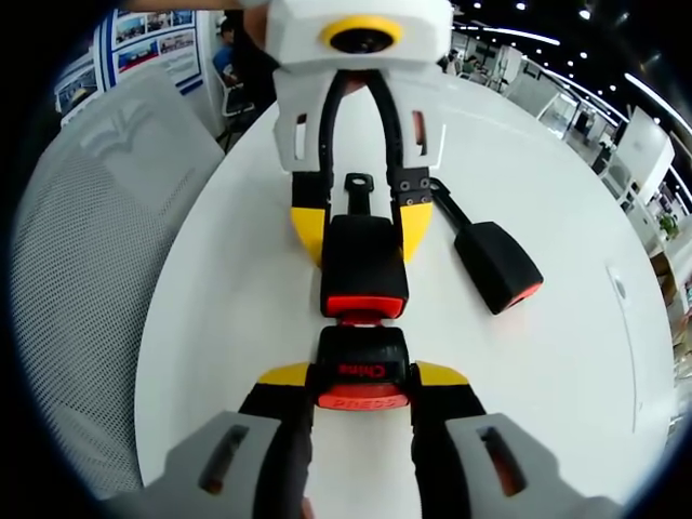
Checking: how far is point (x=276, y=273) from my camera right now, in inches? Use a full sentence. Point (x=276, y=273) sits 6.3in from the camera.
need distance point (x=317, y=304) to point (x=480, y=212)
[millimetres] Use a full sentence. The distance separating point (x=317, y=304) and point (x=480, y=212) is roughly 189mm.
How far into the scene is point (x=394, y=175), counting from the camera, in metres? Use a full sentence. The depth of point (x=394, y=175) is 0.124m.
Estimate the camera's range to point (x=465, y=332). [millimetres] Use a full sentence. Seen from the camera, point (x=465, y=332) lies at a depth of 141mm.
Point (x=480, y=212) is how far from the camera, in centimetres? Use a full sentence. Point (x=480, y=212) lies at roughly 21.2cm from the camera.
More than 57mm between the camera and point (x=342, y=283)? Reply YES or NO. YES
